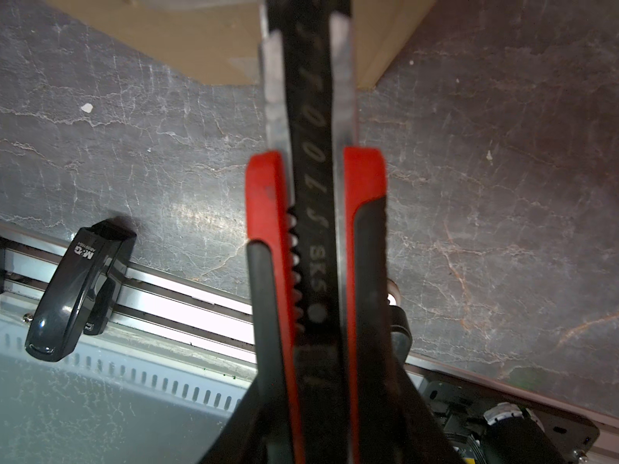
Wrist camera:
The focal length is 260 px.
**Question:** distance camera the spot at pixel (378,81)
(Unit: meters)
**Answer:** 0.194

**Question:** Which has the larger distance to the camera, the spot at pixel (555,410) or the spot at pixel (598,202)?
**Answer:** spot at pixel (555,410)

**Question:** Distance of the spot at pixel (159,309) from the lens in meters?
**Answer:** 0.260

